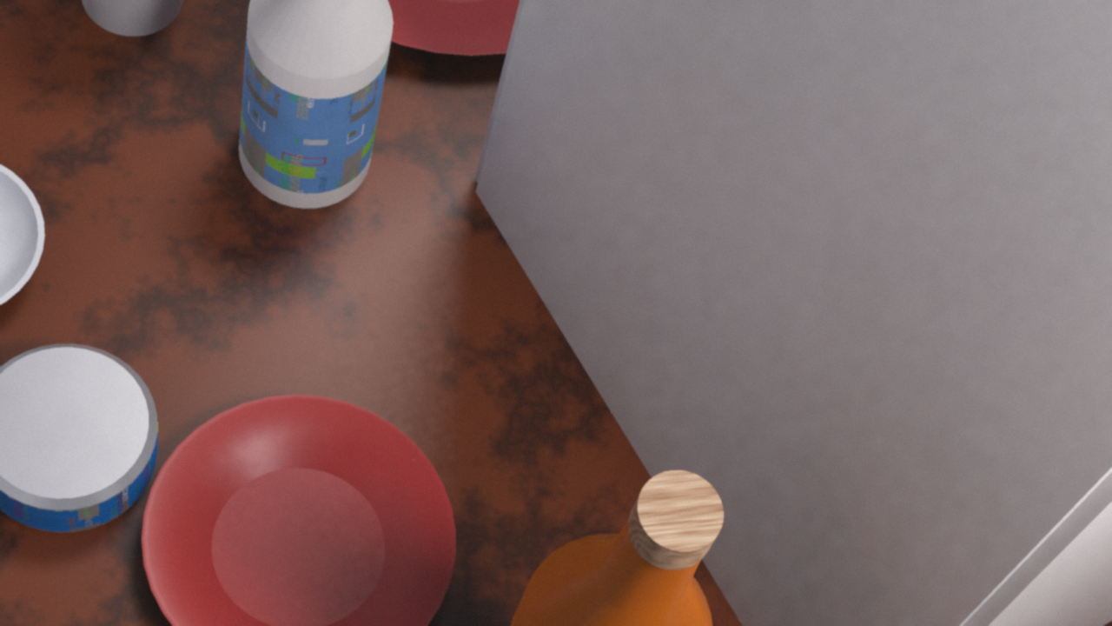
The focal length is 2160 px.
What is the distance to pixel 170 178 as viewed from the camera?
3.638ft

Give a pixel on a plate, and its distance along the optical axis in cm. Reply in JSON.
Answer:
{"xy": [298, 521], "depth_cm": 102.9}

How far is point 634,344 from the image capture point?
1.029 meters

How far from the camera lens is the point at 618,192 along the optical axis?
3.208ft

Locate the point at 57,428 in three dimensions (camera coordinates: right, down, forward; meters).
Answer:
(-0.230, 0.053, 0.998)

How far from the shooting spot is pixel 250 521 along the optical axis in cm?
102.5

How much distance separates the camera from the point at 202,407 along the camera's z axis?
3.454 feet

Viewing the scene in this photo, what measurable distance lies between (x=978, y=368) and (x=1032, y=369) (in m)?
0.032

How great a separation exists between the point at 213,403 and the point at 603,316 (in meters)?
0.195

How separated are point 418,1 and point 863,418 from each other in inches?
17.02

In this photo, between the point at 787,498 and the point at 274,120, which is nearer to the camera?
the point at 787,498

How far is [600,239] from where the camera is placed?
3.334 feet

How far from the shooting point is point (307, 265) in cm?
109.8

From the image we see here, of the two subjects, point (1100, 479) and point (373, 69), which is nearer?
point (1100, 479)

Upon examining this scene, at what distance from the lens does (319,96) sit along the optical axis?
1.022 meters

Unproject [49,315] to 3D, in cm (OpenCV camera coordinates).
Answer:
(-24.9, 0.1, 106.2)

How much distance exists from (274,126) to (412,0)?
6.24 inches

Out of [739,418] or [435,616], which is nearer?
[739,418]
